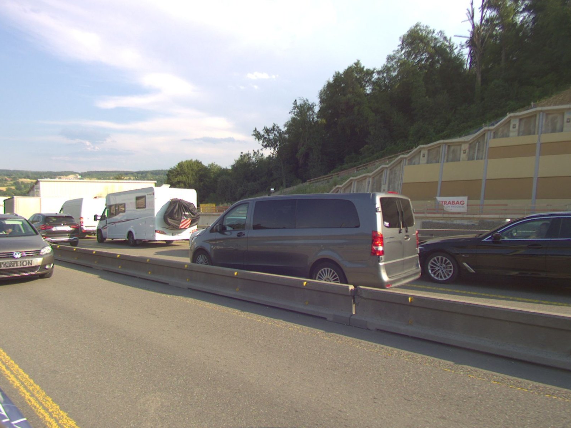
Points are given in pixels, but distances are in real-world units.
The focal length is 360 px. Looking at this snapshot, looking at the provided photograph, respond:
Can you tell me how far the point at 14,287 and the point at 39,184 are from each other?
77498 millimetres

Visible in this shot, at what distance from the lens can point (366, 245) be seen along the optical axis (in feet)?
18.4

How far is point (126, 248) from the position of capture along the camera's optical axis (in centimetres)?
1640

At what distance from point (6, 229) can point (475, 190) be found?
151 ft

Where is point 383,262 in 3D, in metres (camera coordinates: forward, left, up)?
(5.43, -1.48, -0.71)

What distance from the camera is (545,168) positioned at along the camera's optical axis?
40141mm

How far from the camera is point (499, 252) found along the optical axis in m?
6.78

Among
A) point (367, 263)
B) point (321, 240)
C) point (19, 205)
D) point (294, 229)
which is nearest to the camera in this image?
point (367, 263)

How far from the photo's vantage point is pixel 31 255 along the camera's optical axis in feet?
27.6

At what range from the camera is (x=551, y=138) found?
4020 cm

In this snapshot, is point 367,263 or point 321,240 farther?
point 321,240

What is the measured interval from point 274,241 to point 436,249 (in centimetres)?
280

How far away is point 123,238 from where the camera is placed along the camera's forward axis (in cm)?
1751

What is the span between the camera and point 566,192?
38848mm

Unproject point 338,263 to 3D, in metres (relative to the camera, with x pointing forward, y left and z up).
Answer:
(5.89, -0.87, -0.79)

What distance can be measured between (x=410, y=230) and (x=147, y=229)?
13467 millimetres

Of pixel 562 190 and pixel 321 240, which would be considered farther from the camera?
pixel 562 190

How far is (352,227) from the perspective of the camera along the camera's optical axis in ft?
19.0

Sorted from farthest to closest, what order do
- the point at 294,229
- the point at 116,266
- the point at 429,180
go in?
1. the point at 429,180
2. the point at 116,266
3. the point at 294,229

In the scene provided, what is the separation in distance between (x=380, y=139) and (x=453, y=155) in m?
35.1

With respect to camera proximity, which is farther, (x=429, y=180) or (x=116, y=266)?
(x=429, y=180)

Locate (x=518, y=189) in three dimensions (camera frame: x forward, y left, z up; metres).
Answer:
(41.32, -26.29, 2.69)

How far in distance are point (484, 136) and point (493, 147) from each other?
86.2 inches
